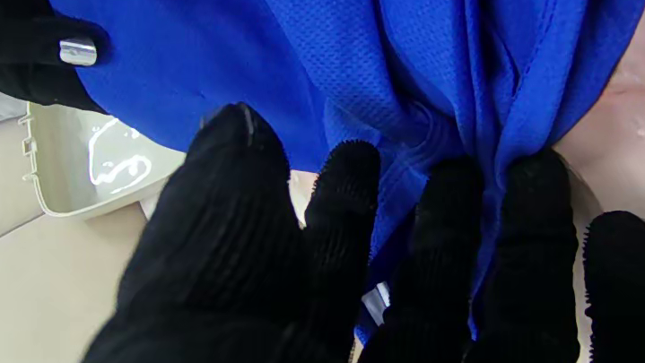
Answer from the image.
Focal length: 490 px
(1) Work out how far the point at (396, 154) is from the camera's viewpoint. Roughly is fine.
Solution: 15 centimeters
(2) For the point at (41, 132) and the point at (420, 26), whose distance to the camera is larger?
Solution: the point at (41, 132)
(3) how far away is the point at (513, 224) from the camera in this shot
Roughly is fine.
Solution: 12 centimeters
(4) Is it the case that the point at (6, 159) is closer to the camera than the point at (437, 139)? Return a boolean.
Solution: false
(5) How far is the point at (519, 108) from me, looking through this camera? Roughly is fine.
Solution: 12 centimeters
